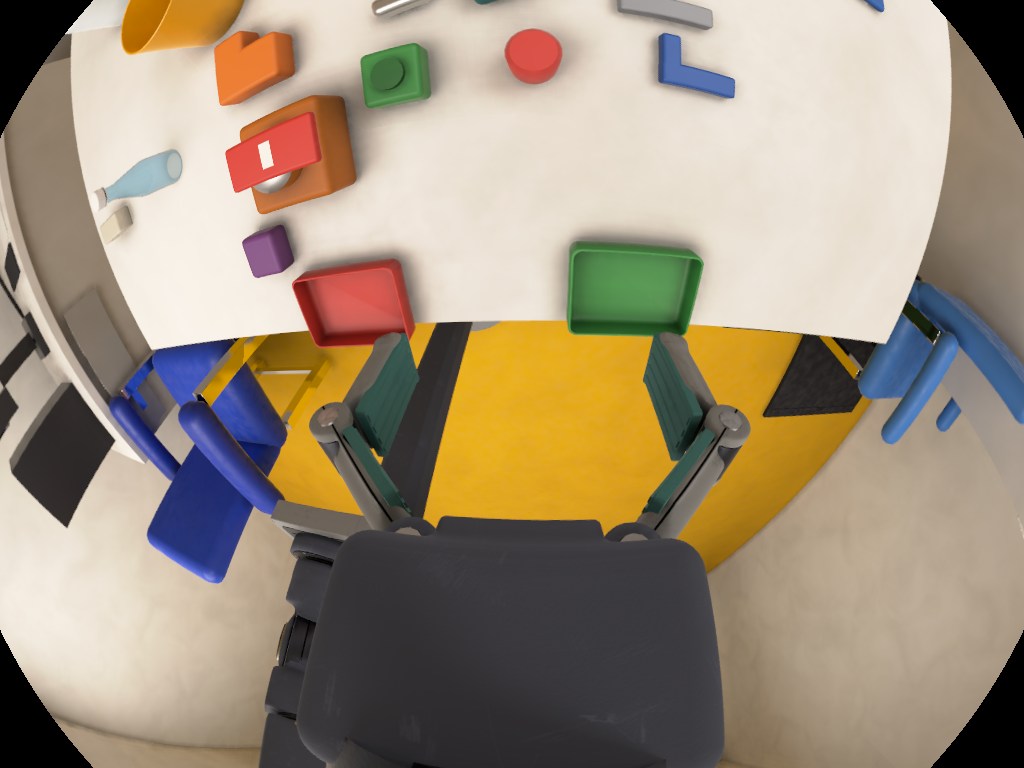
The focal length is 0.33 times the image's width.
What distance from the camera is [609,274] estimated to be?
0.344m

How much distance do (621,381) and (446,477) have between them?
122.1 cm

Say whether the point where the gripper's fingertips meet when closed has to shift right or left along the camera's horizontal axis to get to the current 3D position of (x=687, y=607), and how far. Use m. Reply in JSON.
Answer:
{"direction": "right", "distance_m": 0.021}

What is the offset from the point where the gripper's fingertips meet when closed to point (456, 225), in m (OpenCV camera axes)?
(-0.064, -0.150, 0.185)

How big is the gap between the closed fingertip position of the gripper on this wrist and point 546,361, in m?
1.267

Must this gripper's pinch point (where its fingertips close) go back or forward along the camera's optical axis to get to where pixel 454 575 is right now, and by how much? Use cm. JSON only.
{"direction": "back", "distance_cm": 8.6}

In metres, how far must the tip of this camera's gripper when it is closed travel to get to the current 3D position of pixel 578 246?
0.217

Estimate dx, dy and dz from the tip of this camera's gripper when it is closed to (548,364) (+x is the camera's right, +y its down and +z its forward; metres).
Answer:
(0.143, -0.069, 1.267)

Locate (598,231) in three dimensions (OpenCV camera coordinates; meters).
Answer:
(0.088, -0.154, 0.316)

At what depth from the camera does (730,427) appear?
3.31 inches

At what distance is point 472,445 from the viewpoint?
180.1cm

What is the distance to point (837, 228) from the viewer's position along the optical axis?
0.838 feet

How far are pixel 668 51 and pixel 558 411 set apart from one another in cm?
147.7

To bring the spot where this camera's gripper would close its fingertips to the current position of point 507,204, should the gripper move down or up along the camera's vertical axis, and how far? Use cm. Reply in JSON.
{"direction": "up", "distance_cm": 16.4}

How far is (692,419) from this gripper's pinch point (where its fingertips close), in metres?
0.068

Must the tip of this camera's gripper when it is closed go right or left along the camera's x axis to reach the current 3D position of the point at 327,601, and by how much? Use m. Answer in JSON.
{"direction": "left", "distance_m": 0.039}

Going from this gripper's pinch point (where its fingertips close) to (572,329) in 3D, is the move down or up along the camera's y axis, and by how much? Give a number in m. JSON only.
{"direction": "up", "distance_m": 0.048}

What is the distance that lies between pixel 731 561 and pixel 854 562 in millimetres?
1938

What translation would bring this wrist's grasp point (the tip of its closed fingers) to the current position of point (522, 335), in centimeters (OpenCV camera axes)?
(3.3, -17.6, 117.9)

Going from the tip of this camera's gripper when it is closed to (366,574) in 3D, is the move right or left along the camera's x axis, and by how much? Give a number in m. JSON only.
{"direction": "left", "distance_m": 0.032}
